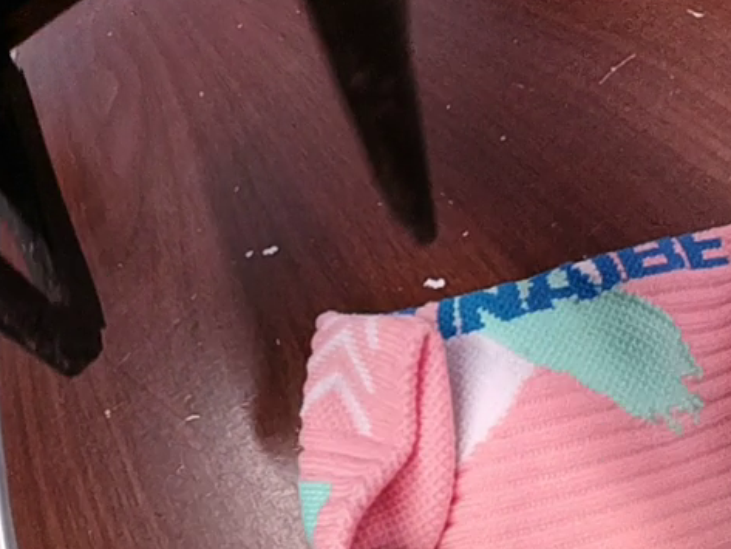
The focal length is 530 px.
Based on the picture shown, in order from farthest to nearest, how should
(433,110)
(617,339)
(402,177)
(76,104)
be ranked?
(76,104), (433,110), (617,339), (402,177)

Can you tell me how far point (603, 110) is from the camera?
13.2 cm

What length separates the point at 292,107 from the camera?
0.179 metres

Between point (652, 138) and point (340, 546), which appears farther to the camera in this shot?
point (652, 138)

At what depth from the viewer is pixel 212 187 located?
173mm

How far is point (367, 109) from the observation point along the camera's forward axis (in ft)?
0.213

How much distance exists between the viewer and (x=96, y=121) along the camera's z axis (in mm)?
239

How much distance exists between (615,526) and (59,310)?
11.4 centimetres

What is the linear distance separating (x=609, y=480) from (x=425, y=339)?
4.4 centimetres

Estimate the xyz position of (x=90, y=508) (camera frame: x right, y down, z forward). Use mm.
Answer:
(-79, 67, 126)

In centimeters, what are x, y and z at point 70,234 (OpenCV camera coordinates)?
(-6.6, -1.0, 10.4)

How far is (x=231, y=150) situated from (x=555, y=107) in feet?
0.361

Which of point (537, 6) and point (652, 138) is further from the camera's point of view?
point (537, 6)

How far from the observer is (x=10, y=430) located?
154 millimetres

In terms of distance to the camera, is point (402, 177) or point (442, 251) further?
point (442, 251)

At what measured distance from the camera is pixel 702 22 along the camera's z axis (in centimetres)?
13.6

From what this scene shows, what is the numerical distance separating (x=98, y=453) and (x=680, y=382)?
15.1cm

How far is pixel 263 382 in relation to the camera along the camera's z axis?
0.128 meters

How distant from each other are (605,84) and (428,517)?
0.412ft

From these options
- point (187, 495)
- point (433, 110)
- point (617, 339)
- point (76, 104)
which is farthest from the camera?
point (76, 104)

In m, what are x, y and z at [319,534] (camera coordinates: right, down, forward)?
(-0.008, 0.045, 0.083)

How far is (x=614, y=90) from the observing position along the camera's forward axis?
13.4cm

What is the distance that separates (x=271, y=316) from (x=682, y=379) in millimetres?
100
